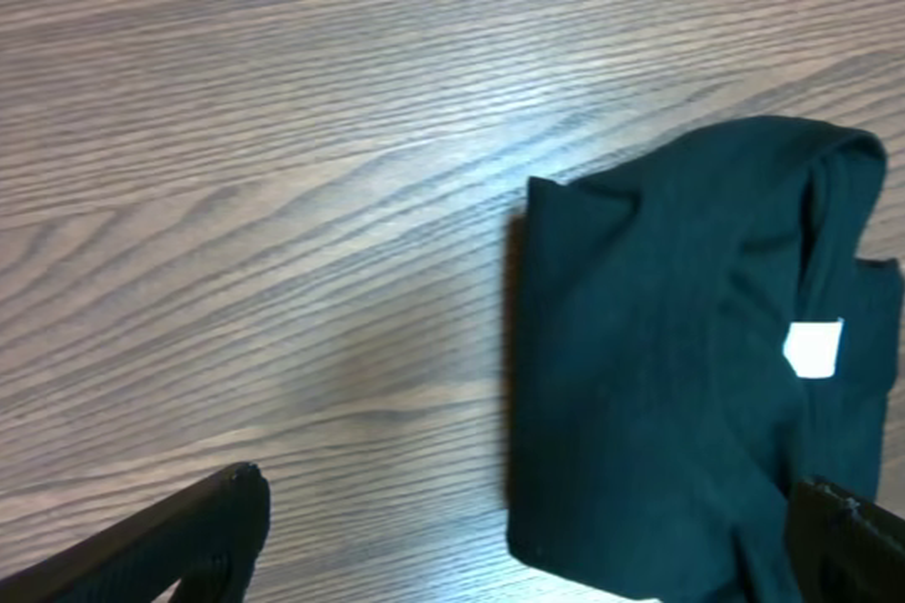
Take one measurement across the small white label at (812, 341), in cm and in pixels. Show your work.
Physical size ≈ 2.7 cm
Opposite edges: (812, 322), (812, 377)
Size in pixels = 377 - 322 = 55 px
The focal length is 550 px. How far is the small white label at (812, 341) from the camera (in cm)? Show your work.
Distance = focal length · physical size / size in pixels = 550 · 2.7 / 55 = 27.0 cm
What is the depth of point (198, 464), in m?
0.269
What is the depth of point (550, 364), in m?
0.232
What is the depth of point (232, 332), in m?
0.269
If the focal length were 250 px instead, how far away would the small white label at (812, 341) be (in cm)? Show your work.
Distance = focal length · physical size / size in pixels = 250 · 2.7 / 55 = 12.3 cm
